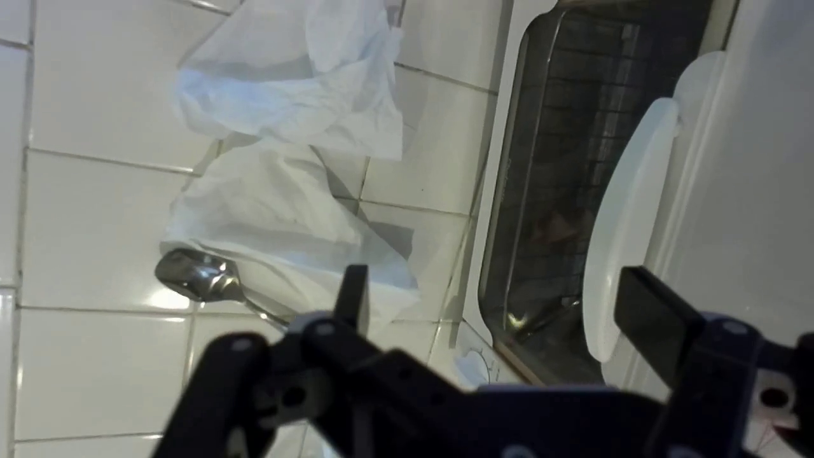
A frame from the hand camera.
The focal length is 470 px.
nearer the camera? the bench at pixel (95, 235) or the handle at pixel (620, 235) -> The handle
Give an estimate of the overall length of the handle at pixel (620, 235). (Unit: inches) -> Around 5.5in
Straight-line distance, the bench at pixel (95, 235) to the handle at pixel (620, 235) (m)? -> Around 0.337m
